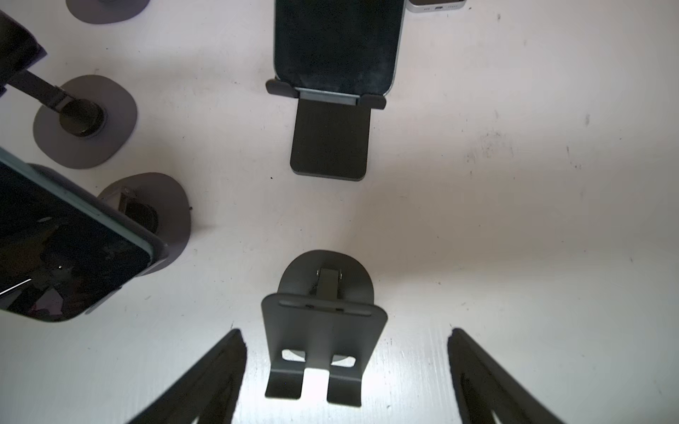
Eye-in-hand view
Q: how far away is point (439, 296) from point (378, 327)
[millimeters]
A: That's roughly 120 millimeters.
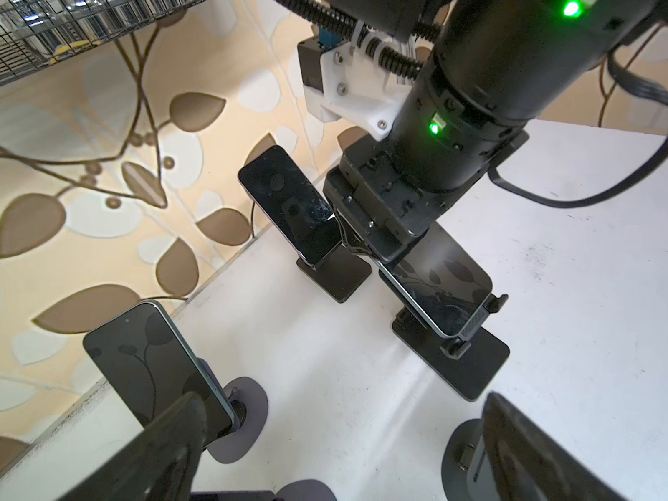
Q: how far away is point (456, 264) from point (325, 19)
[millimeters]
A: That's roughly 200 millimeters.
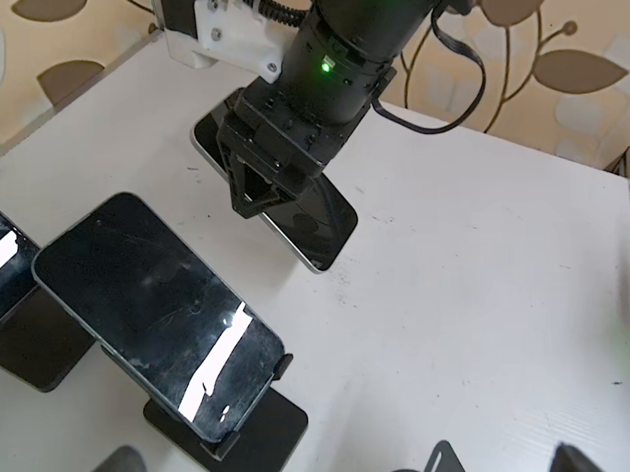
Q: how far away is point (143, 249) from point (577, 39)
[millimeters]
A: That's roughly 555 millimeters.
